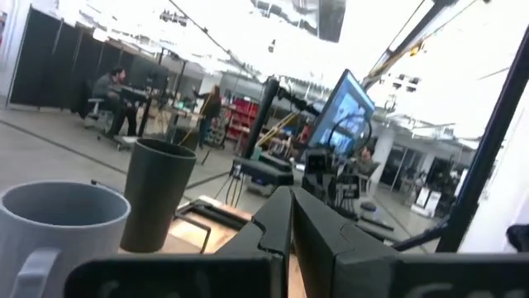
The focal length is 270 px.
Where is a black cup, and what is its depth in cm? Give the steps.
Position in the image: (155, 194)
Opposite edges: (124, 190), (178, 204)
Size in the image = sqrt((178 - 124)^2 + (204 - 190)^2) = 56 px
Real size: about 6.8 cm
Depth = focal length * real size / size in the image = 270 * 6.8 / 56 = 32.8 cm
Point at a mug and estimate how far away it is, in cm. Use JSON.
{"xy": [58, 236], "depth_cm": 17.7}
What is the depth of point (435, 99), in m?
3.961
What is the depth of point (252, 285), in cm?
3.6
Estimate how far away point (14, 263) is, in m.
0.175
